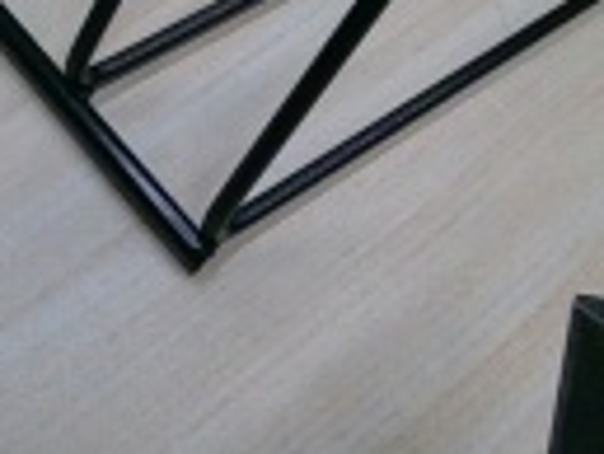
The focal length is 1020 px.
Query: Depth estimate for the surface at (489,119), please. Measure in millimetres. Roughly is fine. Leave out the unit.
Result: 178
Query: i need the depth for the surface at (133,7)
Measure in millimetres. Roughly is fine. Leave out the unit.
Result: 172
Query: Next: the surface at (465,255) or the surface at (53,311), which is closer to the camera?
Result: surface at (53,311)
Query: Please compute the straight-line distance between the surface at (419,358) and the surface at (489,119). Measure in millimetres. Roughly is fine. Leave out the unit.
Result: 47
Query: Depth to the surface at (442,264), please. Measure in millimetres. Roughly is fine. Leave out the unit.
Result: 161
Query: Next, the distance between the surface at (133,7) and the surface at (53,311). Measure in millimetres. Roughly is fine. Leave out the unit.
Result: 58
